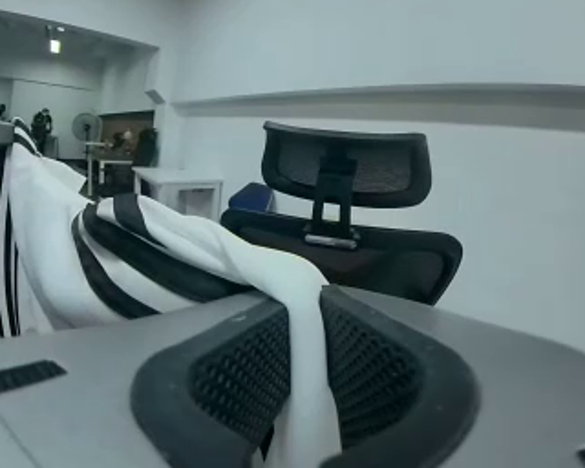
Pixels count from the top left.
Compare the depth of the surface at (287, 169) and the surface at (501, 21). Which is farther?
The surface at (501, 21).

